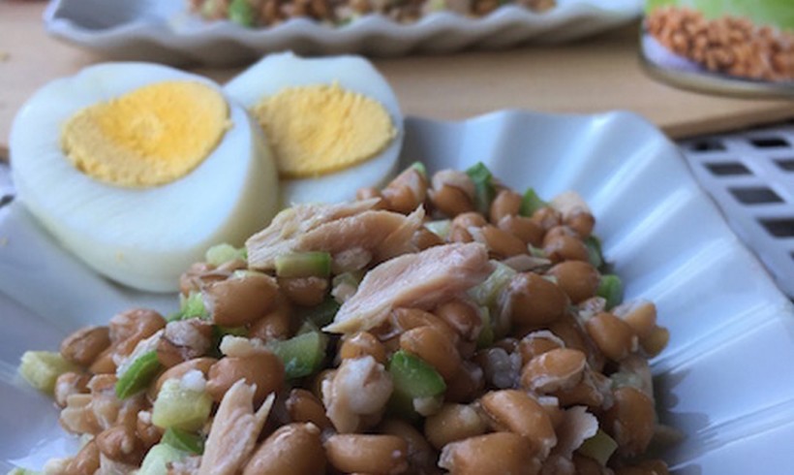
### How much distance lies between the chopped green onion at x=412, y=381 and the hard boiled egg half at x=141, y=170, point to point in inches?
3.5

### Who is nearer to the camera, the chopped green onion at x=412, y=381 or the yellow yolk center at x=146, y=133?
chopped green onion

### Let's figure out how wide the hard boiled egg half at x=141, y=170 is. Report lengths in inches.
1.6

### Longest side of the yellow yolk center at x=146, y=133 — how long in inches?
1.3

